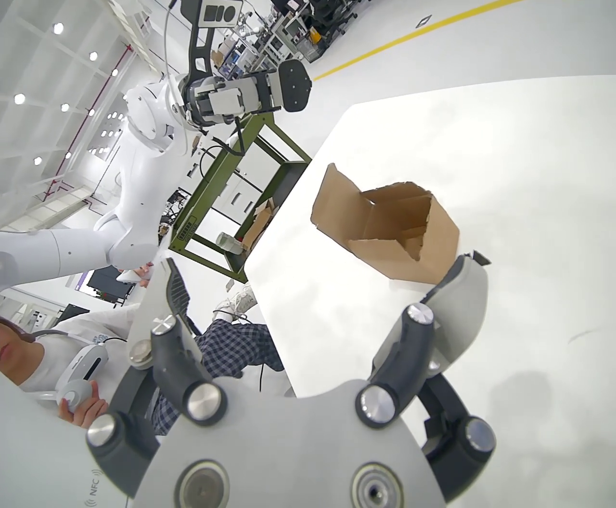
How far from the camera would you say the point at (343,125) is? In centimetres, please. about 63.7 centimetres
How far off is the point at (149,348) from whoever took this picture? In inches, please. about 3.2 inches
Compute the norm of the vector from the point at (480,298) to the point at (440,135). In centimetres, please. about 40.1 centimetres
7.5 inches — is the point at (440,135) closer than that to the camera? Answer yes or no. no
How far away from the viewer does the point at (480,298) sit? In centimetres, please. about 7.6 centimetres
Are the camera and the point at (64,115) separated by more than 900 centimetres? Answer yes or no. no
